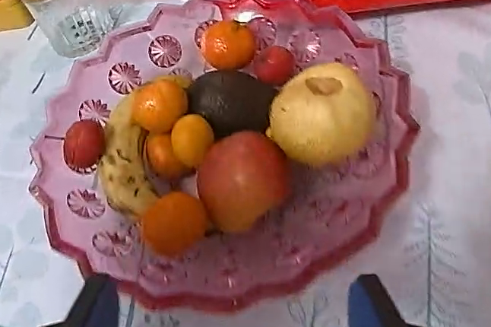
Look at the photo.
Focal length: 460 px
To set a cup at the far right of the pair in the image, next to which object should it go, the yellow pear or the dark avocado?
the yellow pear
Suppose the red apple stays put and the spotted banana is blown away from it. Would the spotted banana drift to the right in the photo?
no
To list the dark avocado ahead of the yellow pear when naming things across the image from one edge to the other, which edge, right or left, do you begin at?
left
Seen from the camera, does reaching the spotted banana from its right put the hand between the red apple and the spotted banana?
yes
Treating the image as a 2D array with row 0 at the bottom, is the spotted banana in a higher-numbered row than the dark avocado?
no
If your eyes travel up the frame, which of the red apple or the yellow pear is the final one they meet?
the yellow pear
